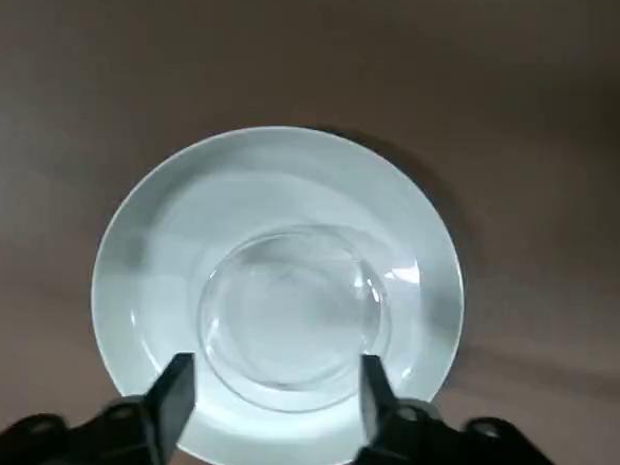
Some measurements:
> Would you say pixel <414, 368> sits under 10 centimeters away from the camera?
Nope.
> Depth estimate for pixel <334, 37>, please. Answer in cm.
Around 19.5 centimeters.
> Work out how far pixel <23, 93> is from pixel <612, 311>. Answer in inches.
Around 12.8 inches.
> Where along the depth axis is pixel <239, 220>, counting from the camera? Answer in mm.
Around 204 millimeters.
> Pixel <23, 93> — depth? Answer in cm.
Around 19.7 centimeters.
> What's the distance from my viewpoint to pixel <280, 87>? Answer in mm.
Around 199 millimeters.
